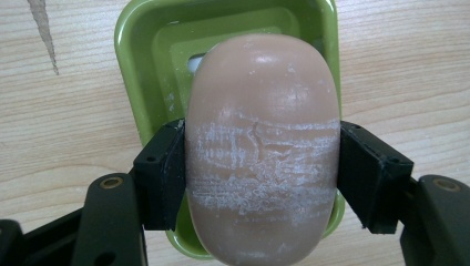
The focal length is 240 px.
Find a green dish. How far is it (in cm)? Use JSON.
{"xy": [169, 30], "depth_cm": 11.6}
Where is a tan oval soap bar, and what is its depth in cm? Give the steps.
Pixel: (262, 134)
Opposite edges: (186, 150), (338, 150)
Size in pixels = 338 - 186 = 152 px
Physical size ≈ 4.9 cm
Distance from the camera = focal length · physical size / size in pixels = 240 · 4.9 / 152 = 7.7 cm
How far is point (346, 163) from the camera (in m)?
0.080
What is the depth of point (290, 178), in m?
0.073
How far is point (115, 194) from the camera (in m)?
0.062
